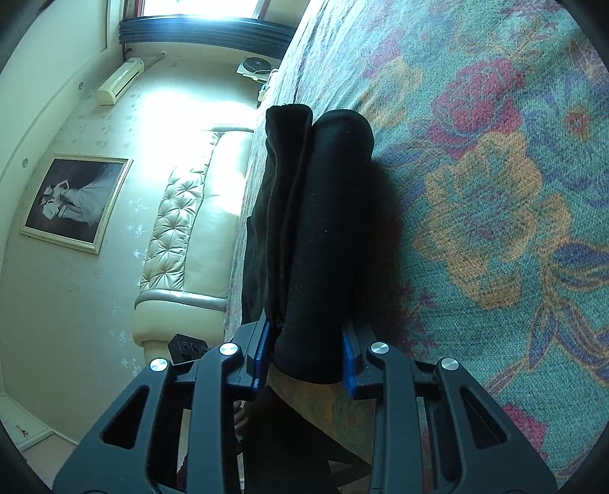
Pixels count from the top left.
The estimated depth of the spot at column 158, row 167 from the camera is 137 cm.
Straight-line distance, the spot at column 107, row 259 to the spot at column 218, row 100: 163 cm.
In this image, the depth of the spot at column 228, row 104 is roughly 163 cm.
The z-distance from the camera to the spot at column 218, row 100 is 173 cm.
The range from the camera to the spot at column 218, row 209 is 129 cm.
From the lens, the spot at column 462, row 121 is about 10 cm away.
